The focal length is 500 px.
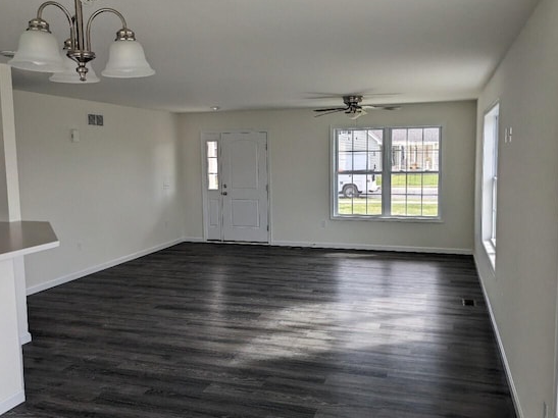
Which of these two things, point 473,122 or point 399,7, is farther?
point 473,122

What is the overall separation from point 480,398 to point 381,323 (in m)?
1.44

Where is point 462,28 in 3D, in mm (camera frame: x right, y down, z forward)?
(1156, -1141, 3152)

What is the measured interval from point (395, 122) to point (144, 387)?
583cm

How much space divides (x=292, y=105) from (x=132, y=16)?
4917mm

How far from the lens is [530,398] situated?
261 cm

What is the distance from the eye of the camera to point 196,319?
186 inches

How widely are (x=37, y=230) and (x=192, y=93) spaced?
305 centimetres

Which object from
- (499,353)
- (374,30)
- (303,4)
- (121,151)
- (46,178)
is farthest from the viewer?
(121,151)

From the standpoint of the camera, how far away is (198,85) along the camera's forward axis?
5332 mm

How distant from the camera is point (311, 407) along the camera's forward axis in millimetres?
3062

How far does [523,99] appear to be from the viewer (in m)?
3.06

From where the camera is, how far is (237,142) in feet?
28.3

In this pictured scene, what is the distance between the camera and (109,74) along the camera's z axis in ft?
6.57

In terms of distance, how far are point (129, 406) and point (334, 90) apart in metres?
4.12

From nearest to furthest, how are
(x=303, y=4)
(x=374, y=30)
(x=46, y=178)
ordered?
(x=303, y=4), (x=374, y=30), (x=46, y=178)

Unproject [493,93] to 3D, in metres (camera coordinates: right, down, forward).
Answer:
(2.09, -1.13, 4.89)

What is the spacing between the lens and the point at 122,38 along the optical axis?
1.94 meters

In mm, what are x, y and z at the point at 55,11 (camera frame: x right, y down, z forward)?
(-1217, -1075, 2672)

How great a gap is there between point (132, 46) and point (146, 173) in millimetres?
6125

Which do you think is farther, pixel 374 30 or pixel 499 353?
pixel 499 353

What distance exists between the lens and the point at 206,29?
306 cm

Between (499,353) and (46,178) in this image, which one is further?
(46,178)
